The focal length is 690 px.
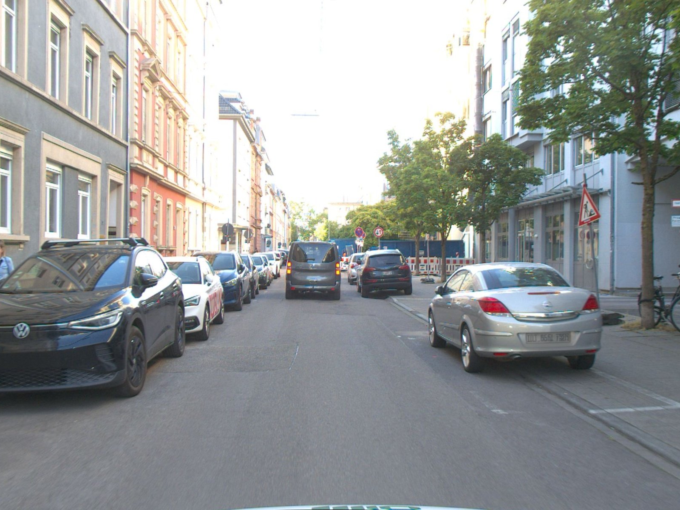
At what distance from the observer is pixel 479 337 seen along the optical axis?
8968 millimetres

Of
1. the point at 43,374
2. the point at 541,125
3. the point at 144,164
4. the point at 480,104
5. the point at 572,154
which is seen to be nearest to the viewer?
the point at 43,374

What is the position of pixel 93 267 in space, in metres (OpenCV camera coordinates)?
(-2.88, 0.13, 7.98)

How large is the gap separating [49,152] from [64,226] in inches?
83.3

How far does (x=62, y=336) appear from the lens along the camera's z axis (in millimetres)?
6686

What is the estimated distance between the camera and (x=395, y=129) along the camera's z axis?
41.5 m

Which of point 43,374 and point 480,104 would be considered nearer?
point 43,374

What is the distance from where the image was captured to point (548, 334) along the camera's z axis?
8548mm

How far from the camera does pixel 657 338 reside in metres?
11.7

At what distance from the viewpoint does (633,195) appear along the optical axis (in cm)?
2334

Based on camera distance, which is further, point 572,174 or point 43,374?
point 572,174

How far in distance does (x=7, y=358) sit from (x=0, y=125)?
883 cm

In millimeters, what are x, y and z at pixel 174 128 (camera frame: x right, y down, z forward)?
(-7679, -5568, 31587)

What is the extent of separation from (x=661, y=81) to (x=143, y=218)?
19.0 meters

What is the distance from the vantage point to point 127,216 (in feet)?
76.6

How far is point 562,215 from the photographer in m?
29.1

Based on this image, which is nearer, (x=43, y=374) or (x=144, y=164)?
(x=43, y=374)

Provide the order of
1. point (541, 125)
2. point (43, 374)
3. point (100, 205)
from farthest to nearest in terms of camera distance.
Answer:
point (100, 205) > point (541, 125) > point (43, 374)

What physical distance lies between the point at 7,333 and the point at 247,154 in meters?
65.4

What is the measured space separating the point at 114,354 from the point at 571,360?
627 centimetres

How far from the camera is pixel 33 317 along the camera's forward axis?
6.62 meters

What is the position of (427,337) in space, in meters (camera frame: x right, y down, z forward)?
(1.66, 1.48, 13.00)

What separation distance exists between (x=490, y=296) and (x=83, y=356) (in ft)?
16.2
